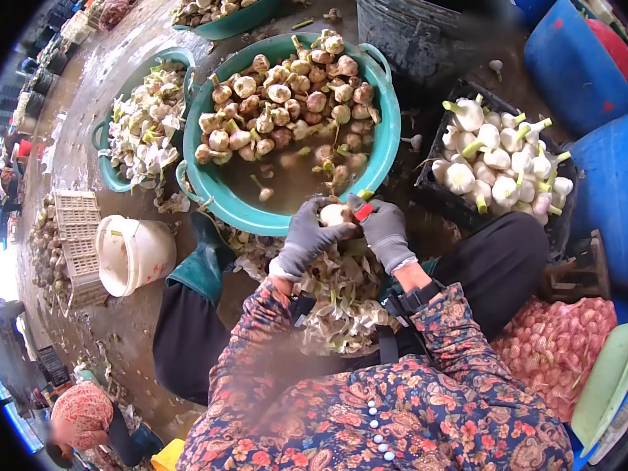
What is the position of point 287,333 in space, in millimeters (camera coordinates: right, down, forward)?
(-81, 289, 668)

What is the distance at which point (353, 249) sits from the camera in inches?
24.43

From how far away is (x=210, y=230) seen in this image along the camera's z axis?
2.253 ft

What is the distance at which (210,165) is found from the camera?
22.77 inches

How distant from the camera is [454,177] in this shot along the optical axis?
410mm

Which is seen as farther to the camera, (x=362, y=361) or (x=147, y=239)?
(x=147, y=239)

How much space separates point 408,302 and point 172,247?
0.754m

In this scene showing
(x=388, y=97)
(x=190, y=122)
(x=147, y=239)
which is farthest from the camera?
(x=147, y=239)

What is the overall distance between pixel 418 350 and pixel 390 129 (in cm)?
44.9

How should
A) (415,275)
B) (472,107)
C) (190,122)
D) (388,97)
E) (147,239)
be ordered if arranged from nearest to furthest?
(415,275)
(472,107)
(388,97)
(190,122)
(147,239)

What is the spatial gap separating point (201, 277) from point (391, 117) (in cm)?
57.4

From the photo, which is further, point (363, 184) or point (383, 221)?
point (363, 184)

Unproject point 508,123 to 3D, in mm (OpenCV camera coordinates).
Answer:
(443, -264, 372)

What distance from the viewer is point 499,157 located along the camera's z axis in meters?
0.372

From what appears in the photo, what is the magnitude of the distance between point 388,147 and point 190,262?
541 mm

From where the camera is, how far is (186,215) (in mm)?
729

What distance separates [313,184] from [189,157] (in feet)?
1.094

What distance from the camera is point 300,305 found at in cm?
38.9

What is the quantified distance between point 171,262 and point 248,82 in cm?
62.7

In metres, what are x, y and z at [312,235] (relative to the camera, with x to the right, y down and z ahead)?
(-0.002, 0.000, 0.372)

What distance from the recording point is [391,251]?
0.339 metres

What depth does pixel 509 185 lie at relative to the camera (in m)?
0.359

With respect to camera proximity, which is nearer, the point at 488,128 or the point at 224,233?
the point at 488,128
